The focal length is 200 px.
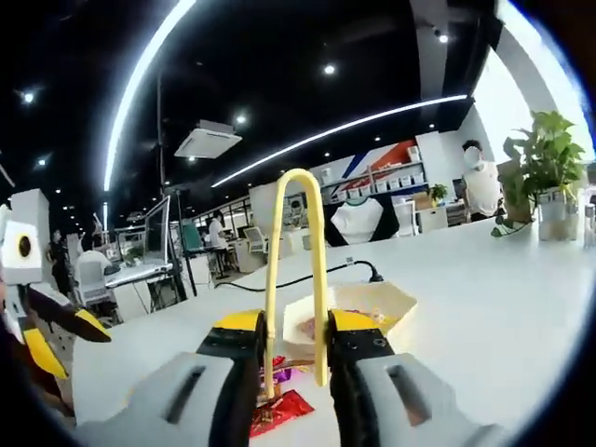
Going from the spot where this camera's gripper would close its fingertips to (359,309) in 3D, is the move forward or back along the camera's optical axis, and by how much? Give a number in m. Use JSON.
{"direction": "forward", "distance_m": 0.179}

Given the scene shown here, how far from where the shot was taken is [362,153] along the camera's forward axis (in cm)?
486.8

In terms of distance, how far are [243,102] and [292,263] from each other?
275.1 centimetres

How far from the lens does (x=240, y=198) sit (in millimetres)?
5792

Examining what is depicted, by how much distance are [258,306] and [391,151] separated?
5141 mm

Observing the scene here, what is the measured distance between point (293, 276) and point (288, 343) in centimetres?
43.0

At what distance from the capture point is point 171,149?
117.40 inches

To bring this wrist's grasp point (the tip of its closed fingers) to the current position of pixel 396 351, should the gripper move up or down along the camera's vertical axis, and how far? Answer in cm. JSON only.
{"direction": "down", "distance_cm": 9.8}

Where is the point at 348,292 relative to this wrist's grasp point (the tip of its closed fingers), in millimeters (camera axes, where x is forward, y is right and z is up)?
(231, 93, -83)

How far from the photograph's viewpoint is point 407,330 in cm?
20.6

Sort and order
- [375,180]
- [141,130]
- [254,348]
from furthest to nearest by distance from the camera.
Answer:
[375,180]
[141,130]
[254,348]

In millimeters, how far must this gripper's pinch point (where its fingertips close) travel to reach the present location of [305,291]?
373

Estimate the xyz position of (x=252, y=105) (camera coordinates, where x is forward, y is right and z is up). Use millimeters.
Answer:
(2685, -683, 1866)

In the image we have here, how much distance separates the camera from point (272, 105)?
9.226 feet

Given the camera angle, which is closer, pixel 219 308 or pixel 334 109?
pixel 219 308

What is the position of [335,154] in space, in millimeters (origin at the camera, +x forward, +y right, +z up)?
(5248, 1136, 1936)

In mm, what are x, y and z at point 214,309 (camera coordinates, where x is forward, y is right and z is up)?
(433, -205, -222)

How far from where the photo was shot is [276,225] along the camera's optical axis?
0.10 m

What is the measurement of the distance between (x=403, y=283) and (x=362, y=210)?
77.8 centimetres

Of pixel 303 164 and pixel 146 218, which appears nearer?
pixel 146 218

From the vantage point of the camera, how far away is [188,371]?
4.4 centimetres

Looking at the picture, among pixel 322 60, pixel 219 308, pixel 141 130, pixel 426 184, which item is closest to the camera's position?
pixel 219 308

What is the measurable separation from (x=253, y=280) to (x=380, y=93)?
3584 millimetres

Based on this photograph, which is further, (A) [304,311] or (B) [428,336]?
(A) [304,311]

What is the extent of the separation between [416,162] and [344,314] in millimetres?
4957

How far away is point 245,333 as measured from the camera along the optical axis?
0.248 ft

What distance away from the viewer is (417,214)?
224.0cm
